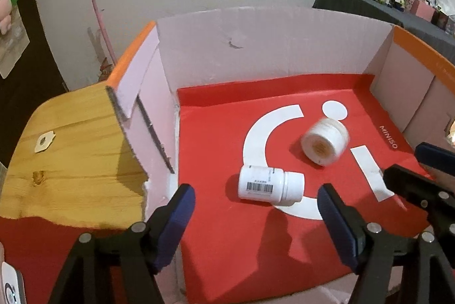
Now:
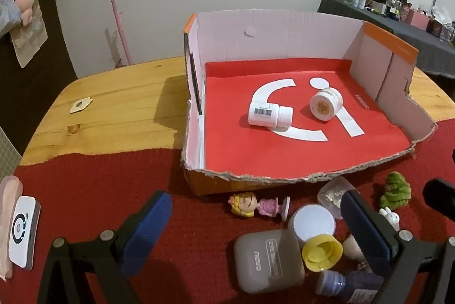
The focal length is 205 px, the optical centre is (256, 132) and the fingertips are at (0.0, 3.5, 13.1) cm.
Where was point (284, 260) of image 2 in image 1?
out of view
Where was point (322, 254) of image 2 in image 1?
out of view
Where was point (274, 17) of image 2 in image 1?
[273, 17]
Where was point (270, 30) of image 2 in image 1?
[266, 37]
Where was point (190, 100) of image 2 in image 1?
[148, 179]
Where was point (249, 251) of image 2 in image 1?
out of view
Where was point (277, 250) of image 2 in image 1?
out of view
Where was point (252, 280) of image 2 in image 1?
out of view
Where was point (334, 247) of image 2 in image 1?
out of view
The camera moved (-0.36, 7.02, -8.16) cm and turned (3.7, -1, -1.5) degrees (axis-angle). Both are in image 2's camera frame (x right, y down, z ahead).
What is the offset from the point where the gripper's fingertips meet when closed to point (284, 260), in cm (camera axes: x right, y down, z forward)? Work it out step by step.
Same point in image 1: out of view, so can't triangulate
Depth ≈ 12.4 cm
Right of the camera ≈ 2.0 cm
Down from the camera ≈ 9.0 cm
From the fingertips = (right, down, depth) - fingertips = (2.0, 9.0, 12.4) - (0.0, 3.5, 13.1) = (2.0, 5.5, -0.7) cm
Would closing now pinch that exact spot? no
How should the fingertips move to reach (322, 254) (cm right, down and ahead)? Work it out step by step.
Same point in image 1: out of view, so can't triangulate
Depth ≈ 13.2 cm
Right of the camera ≈ 5.1 cm
Down from the camera ≈ 9.3 cm
From the fingertips = (right, down, depth) - fingertips = (5.1, 9.3, 13.2) - (0.0, 3.5, 13.1) = (5.1, 5.8, 0.1) cm
Would closing now pinch that exact spot? no
